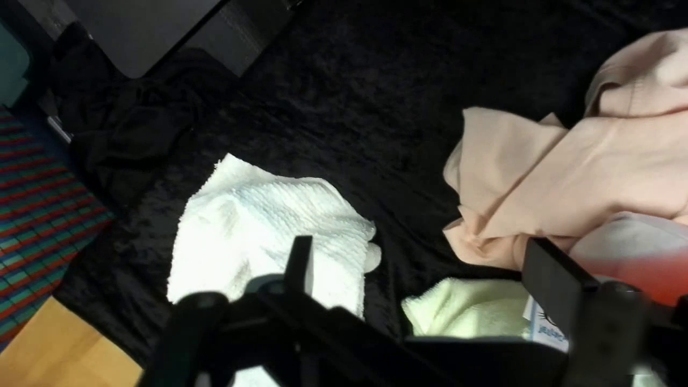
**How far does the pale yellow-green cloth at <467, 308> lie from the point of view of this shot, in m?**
Approx. 0.315 m

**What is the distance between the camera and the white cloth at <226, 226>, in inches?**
Approx. 12.3 in

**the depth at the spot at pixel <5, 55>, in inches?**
Approx. 46.1 in

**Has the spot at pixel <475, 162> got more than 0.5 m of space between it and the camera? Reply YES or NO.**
NO

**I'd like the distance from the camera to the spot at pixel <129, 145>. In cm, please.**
Approx. 124.5 cm

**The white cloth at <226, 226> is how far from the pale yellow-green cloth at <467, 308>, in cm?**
Approx. 20.3 cm

